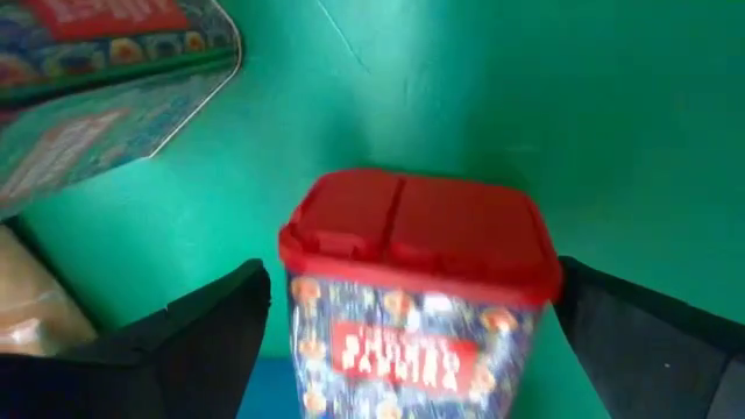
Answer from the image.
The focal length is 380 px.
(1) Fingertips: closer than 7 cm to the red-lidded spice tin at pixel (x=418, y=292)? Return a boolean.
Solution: true
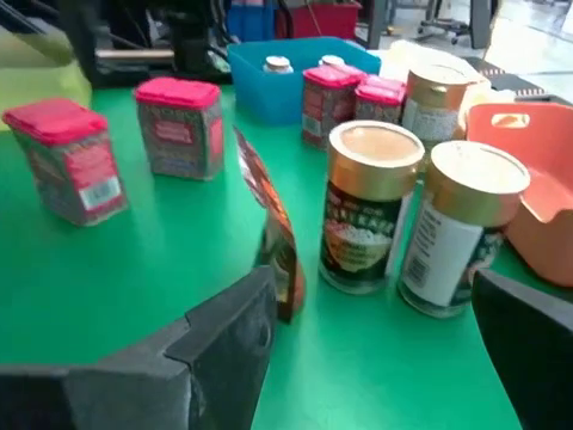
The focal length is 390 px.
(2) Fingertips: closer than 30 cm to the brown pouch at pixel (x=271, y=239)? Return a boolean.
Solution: true
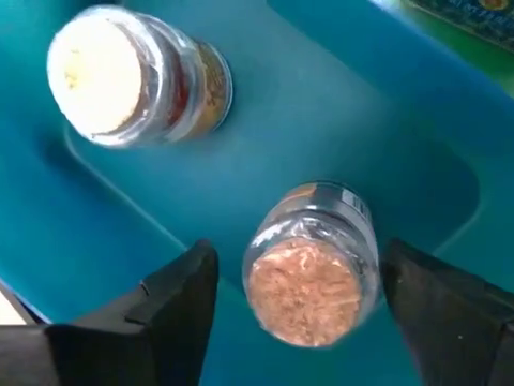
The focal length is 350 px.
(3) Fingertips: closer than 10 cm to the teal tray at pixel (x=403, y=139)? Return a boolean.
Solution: true
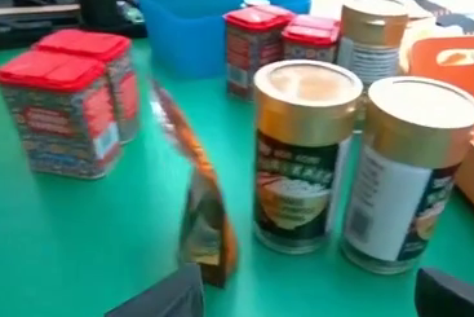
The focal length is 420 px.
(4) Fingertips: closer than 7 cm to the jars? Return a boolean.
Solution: false
